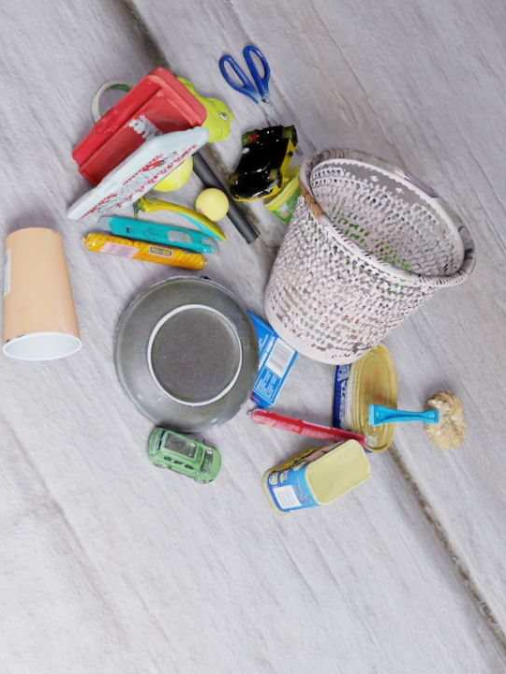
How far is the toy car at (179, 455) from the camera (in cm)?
94.8
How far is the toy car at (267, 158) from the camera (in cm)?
109.3
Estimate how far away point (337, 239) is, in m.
1.105
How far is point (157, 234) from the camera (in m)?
1.010
